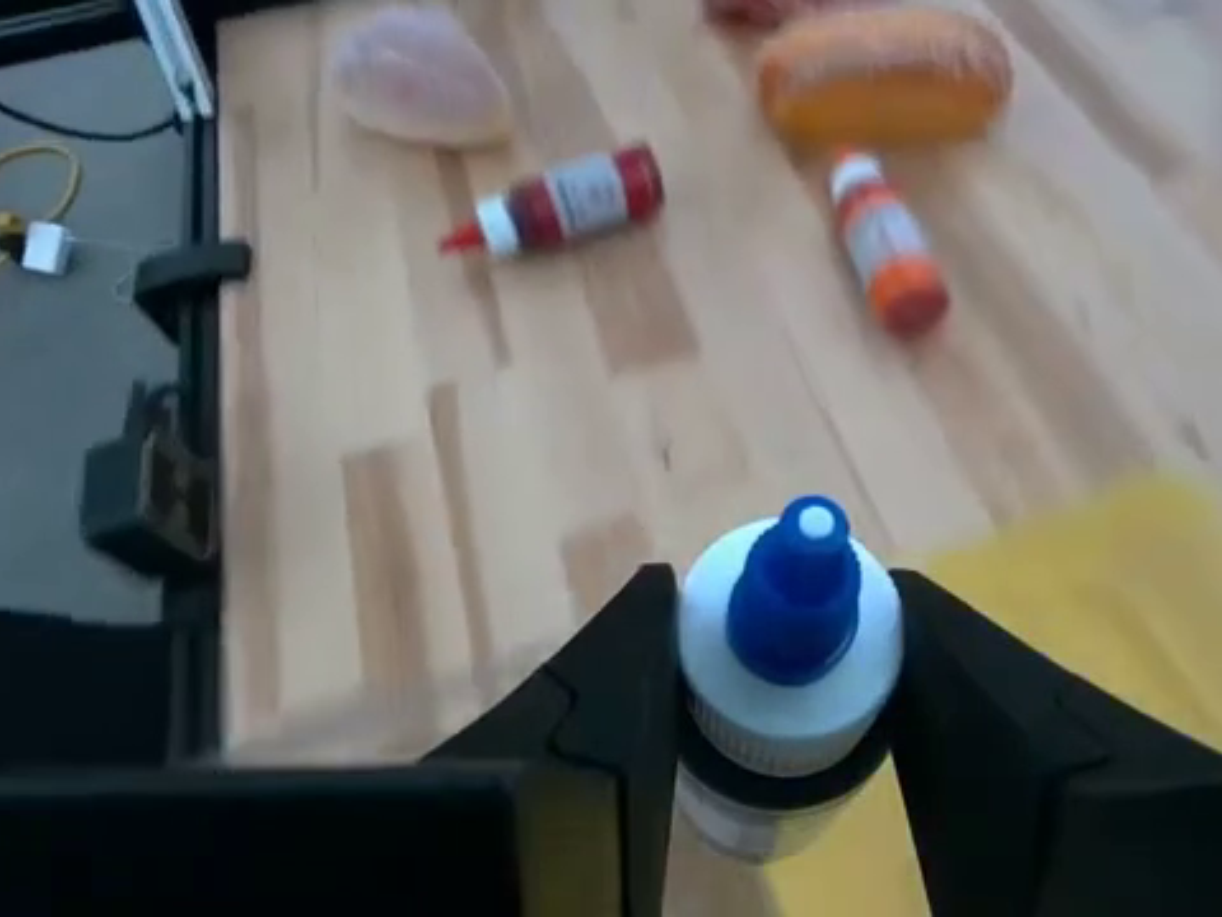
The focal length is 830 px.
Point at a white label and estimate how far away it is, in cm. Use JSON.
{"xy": [586, 182], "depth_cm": 42.3}
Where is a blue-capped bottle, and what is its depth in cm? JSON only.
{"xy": [790, 599], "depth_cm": 8.0}
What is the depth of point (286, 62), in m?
0.55
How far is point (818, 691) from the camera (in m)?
0.09
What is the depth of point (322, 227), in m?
0.46
